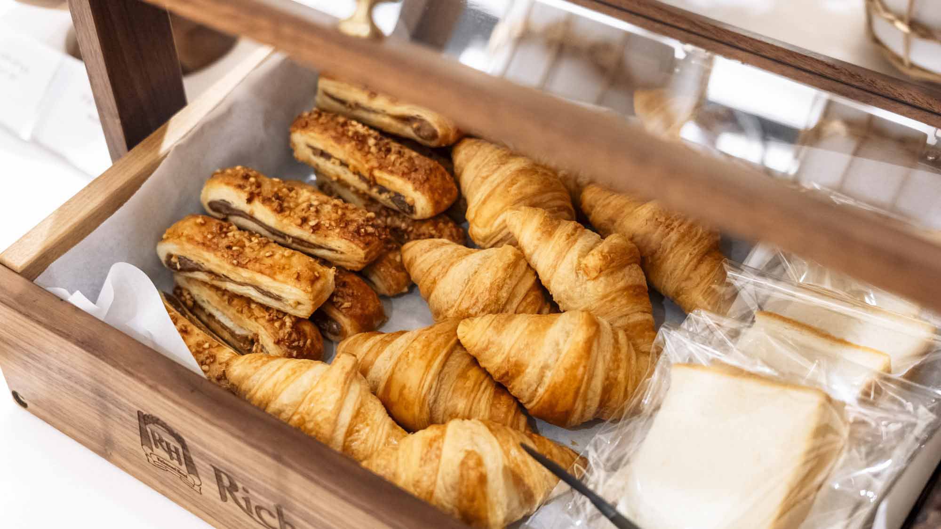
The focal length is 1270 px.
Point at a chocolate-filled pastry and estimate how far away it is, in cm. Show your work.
Position in the image: (292, 217)
Edges: (206, 183), (381, 248)
Span in pixels = √((381 − 206)² + (248 − 183)²) = 187 px
Real span ≈ 12.2 cm
Distance from the camera = focal length × real span ÷ span in pixels = 1270 × 12.2 ÷ 187 = 82.9 cm
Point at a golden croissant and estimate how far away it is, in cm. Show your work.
Position in the image: (474, 469)
Edges: (363, 462), (579, 471)
Span in pixels = √((579 − 363)² + (471 − 462)²) = 216 px
Real span ≈ 11.7 cm
Distance from the camera = focal length × real span ÷ span in pixels = 1270 × 11.7 ÷ 216 = 68.8 cm
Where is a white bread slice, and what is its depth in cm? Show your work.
Position in the image: (807, 341)
Edges: (749, 327), (890, 359)
Span in pixels = √((890 − 749)² + (359 − 327)²) = 145 px
Real span ≈ 8.0 cm
Distance from the camera = focal length × real span ÷ span in pixels = 1270 × 8.0 ÷ 145 = 70.1 cm
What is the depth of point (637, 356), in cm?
74.8
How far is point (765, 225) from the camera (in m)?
0.509
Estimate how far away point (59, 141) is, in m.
0.968
